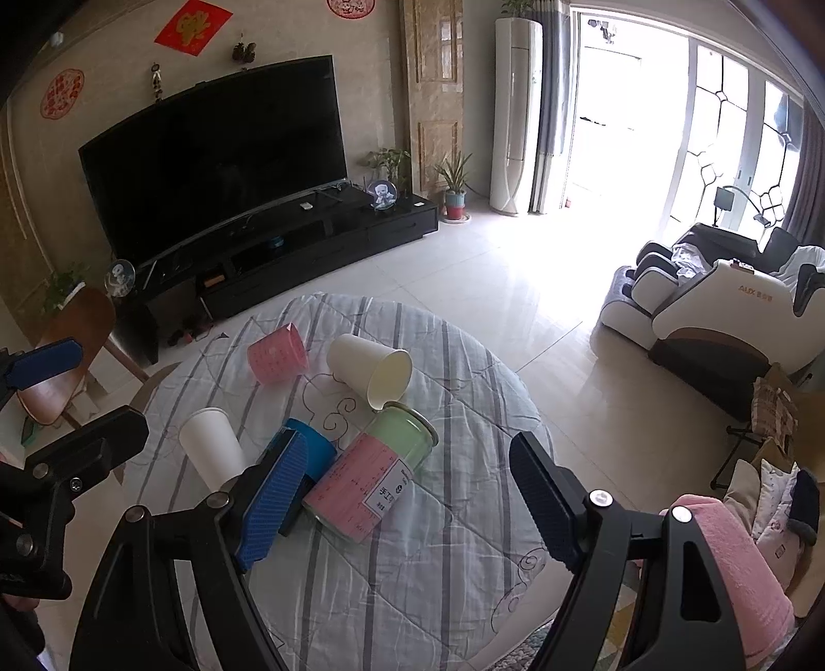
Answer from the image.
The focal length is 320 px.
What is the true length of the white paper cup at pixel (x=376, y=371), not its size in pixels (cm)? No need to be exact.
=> 10 centimeters
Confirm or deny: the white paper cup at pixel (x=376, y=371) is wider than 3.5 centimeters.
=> Yes
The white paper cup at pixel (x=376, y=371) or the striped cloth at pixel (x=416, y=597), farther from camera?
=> The white paper cup
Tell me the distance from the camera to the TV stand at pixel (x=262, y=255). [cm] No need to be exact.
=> 155 centimeters
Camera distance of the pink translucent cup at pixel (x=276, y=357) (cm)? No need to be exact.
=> 37 centimeters
